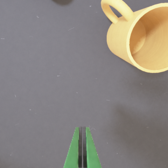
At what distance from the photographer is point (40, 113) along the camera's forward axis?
292 millimetres

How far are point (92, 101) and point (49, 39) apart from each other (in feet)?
0.455

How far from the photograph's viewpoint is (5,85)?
269mm

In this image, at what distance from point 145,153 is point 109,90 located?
184mm

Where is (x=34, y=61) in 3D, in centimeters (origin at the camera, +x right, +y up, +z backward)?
(-8.8, 4.0, -25.6)

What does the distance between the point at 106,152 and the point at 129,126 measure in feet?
0.275

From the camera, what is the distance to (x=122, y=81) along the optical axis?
27.7cm

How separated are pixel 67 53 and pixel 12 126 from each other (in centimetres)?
19.2

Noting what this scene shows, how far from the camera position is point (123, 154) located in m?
0.338

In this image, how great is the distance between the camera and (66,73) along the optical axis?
266mm

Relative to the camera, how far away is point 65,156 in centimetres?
33.2

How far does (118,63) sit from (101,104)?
86mm

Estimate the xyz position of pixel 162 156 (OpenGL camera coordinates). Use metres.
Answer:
(0.183, -0.168, -0.344)

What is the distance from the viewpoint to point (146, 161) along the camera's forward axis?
13.67 inches

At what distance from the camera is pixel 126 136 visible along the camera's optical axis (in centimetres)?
32.1

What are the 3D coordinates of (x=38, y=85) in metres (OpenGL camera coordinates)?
(-0.086, -0.002, -0.272)

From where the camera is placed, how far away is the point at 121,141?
32.5 centimetres
